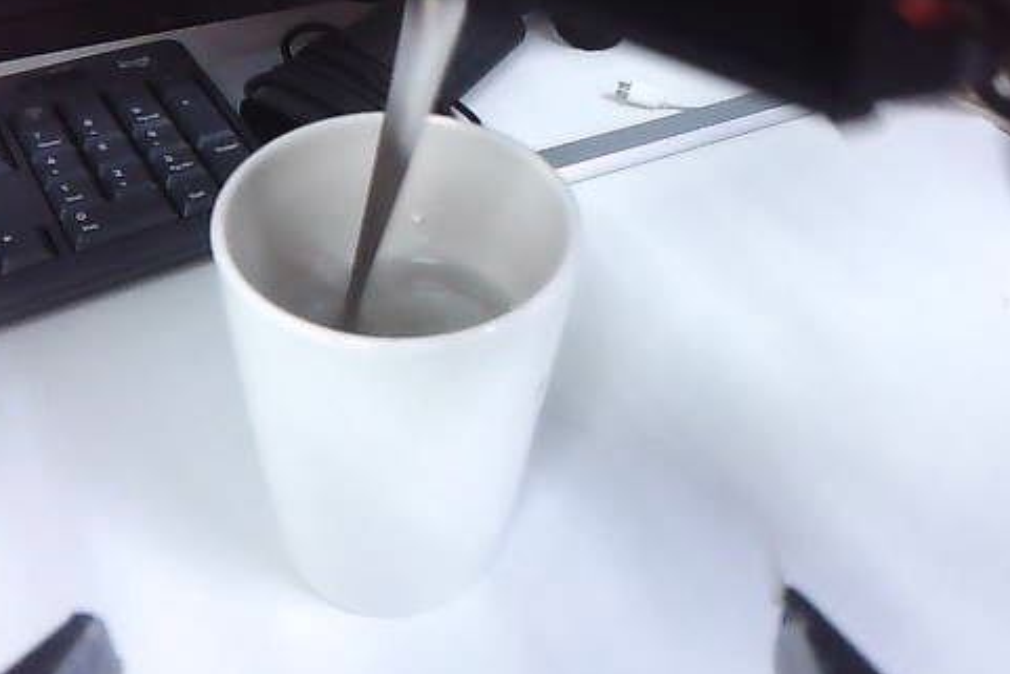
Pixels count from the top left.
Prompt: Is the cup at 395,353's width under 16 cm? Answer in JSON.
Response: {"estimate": true}

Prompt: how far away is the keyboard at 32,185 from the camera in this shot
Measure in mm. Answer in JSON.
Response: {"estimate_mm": 344}

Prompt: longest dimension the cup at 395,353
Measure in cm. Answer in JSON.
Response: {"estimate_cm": 13.4}

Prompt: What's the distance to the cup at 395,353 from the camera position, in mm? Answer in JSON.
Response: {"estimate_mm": 183}

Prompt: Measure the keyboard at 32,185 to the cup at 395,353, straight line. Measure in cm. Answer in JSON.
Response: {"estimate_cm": 22.6}

